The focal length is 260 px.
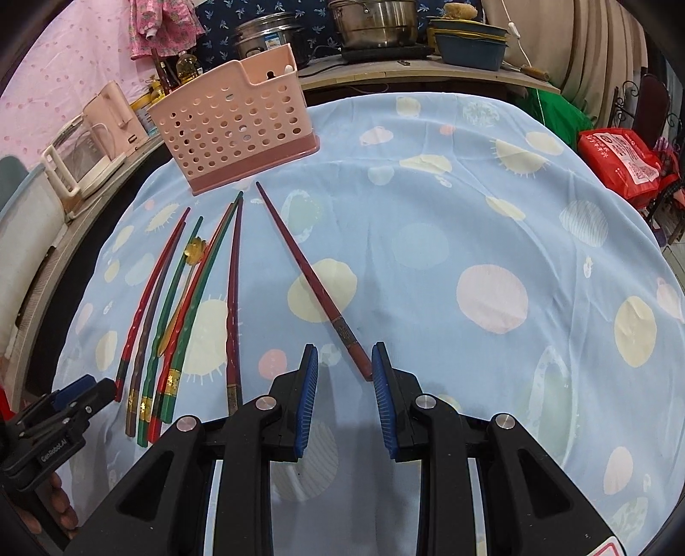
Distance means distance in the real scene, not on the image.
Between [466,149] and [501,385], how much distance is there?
0.228 metres

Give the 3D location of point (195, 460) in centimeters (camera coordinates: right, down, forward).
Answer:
(-4.1, 4.8, 5.3)

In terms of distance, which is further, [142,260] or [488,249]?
[142,260]

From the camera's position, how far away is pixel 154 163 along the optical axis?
1.718 feet

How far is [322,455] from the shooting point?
0.374 ft

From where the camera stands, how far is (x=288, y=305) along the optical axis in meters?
0.171

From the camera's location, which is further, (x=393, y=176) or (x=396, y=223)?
(x=393, y=176)

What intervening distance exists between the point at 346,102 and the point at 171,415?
0.412 meters

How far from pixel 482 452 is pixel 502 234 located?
143 mm

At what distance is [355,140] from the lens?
28.4 centimetres

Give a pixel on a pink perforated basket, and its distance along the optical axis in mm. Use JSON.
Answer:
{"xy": [235, 124], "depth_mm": 241}

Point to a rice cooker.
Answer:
(266, 34)

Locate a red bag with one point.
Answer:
(620, 162)

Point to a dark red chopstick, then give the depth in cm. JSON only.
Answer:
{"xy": [308, 273], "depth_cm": 18.0}

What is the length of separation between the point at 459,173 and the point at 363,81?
488 mm

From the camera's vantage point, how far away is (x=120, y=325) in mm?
198

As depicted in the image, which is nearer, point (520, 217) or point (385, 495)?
point (385, 495)

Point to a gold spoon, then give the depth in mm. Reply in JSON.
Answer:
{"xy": [192, 252], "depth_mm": 215}

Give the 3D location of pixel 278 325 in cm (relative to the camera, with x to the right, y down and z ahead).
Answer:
(-4.2, 2.4, 16.3)

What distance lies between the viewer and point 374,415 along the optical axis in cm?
12.1

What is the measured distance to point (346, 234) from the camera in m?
0.196

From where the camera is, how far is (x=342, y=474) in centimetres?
10.6
